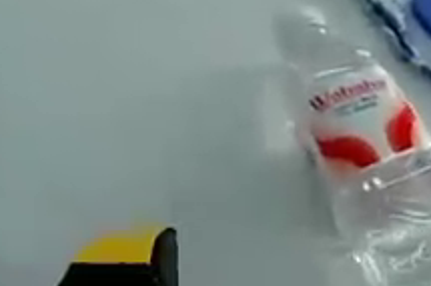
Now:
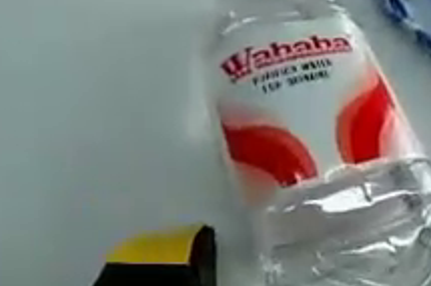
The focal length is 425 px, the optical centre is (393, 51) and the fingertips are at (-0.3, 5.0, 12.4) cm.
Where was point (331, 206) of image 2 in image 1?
[384, 181]
